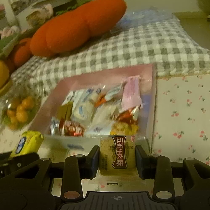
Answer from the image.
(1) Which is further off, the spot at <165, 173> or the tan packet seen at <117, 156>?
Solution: The tan packet seen at <117, 156>.
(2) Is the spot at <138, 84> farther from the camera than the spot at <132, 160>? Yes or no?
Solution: Yes.
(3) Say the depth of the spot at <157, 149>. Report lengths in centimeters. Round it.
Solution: 23 centimeters.
